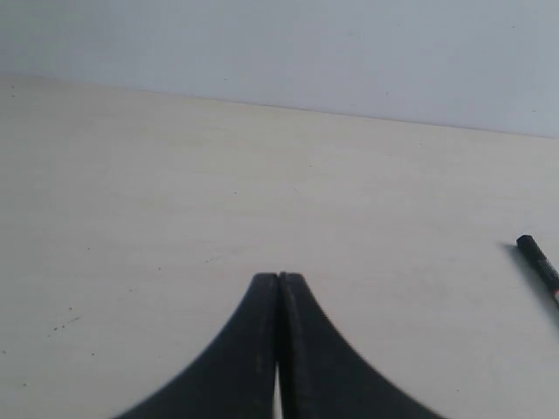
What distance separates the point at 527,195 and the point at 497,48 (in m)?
0.229

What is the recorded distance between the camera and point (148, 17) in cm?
58.5

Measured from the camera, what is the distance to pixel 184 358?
12.08 inches

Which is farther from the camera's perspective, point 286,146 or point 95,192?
point 286,146

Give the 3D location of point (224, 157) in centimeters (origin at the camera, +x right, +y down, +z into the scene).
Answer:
(-6.7, -4.1, 54.2)

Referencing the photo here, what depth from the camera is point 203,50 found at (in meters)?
0.616

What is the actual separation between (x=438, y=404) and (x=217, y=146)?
1.255 ft

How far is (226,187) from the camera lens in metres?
0.487

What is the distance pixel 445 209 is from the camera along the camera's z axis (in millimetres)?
509

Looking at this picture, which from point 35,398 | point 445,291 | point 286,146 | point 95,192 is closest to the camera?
point 35,398

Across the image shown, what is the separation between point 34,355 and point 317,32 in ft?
1.665

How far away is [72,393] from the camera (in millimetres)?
277

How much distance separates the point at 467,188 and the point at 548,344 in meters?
0.236

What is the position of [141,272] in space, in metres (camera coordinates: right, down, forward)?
(-0.116, 0.070, 0.367)

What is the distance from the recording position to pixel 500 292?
0.405 metres

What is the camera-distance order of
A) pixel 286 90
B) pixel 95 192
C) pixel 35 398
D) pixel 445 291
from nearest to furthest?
pixel 35 398 < pixel 445 291 < pixel 95 192 < pixel 286 90

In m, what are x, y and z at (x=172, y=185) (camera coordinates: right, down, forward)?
(-0.117, -0.005, 0.476)

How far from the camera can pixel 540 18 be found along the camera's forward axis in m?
0.613

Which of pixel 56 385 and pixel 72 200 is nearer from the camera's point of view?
pixel 56 385

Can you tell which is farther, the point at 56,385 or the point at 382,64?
the point at 382,64

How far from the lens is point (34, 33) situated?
0.595 m

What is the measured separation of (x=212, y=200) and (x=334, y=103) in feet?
1.007

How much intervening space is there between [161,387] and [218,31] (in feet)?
1.542
